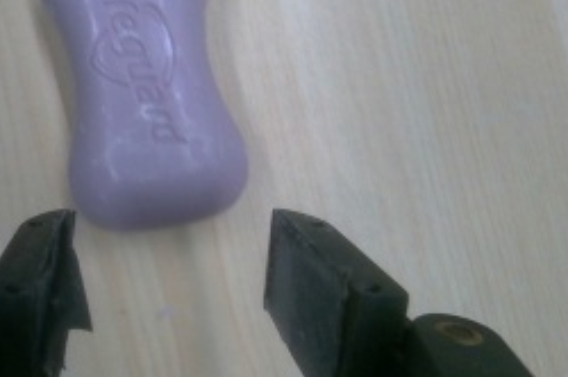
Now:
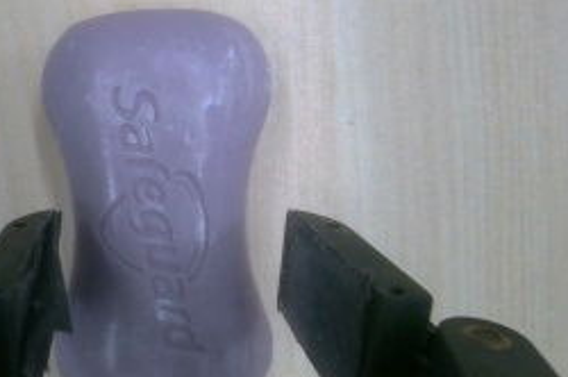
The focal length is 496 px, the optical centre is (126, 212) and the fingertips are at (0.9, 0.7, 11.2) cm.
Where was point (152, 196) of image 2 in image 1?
[127, 26]
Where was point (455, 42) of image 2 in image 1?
out of view
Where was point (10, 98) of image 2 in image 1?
[13, 11]
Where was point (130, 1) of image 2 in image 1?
out of view
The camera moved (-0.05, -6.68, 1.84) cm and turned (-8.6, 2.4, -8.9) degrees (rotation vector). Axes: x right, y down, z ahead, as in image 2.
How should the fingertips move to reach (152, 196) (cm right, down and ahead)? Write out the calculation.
Same point in image 1: (127, 26)
Lens distortion: small
Corrected for the turn = (127, 26) rotated by (8.6, -2.4, 8.9) degrees = (142, -63)
Shift in y = -63 − 196 = -259 px
Pixels from centre = -63 − 212 = -275 px
Depth = (focal length × move down − pixels from centre × move ahead) ÷ shift = (496 × (-6.68) − (-275) × 1.84) ÷ (-259) = (-3313.28 − (-506)) ÷ (-259) = -2807.28 ÷ (-259) = 10.8 cm
Right of the camera = (x − centre x) × depth ÷ focal length = (152 − 126) × 10.8 ÷ 496 = 0.6 cm
Down from the camera = (y − centre y) × depth ÷ focal length = (196 − 212) × 10.8 ÷ 496 = -0.3 cm
Offset = (right, down, depth) − fingertips = (0.6, -0.3, 10.8) − (0.9, 0.7, 11.2) = (-0.3, -1.0, -0.4) cm
Would closing now pinch that exact spot? maybe
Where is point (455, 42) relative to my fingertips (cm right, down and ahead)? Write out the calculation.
Same point in image 1: out of view, so can't triangulate
Depth ≈ 13.2 cm
Right of the camera ≈ 8.9 cm
Down from the camera ≈ -4.6 cm
Offset = (right, down, depth) − fingertips = (8.9, -4.6, 13.2) − (0.9, 0.7, 11.2) = (8.0, -5.3, 2.0) cm
Would closing now pinch that exact spot? no
